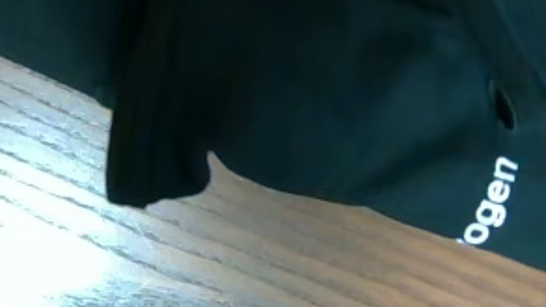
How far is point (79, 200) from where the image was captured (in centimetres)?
19.7

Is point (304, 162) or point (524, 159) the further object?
point (524, 159)

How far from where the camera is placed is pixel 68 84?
0.18 metres

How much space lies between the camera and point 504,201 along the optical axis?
0.21 meters

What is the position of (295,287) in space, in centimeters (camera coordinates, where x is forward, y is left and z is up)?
(22.0, -0.8, -4.9)

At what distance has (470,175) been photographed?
0.677 feet

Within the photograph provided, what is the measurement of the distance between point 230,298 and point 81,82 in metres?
0.09

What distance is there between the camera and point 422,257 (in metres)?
0.23

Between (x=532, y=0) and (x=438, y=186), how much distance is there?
0.235ft

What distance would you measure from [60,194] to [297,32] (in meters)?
0.09

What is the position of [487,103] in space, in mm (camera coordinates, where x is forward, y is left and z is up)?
(210, -75, 18)

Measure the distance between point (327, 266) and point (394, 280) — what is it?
2.8cm

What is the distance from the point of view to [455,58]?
7.99 inches

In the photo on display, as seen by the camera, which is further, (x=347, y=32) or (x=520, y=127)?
(x=520, y=127)

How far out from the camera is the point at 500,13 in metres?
0.20

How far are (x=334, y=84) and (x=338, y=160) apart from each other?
0.080ft

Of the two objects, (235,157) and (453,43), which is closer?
(235,157)

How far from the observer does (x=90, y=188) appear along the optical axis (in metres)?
0.20

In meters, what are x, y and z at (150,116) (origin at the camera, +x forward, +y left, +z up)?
(0.168, 0.034, 0.010)

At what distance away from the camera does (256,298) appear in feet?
0.71
